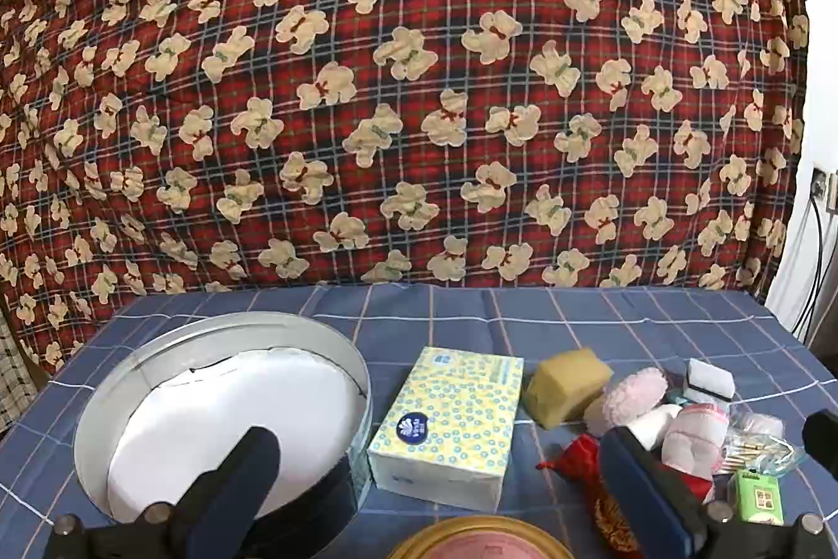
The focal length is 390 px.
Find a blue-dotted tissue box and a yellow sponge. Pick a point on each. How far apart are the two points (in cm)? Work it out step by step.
Blue-dotted tissue box: at (443, 439), depth ~ 24.9 cm
Yellow sponge: at (566, 382), depth ~ 29.9 cm
Difference across the image ~ 10.5 cm
Depth difference = 29.9 - 24.9 = 5.0 cm
Total distance = sqrt(difference across the image**2 + depth difference**2) = sqrt(10.5**2 + 5.0**2) = 11.6 cm
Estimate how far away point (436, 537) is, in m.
0.186
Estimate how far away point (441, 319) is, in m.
0.495
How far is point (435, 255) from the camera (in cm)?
55.7
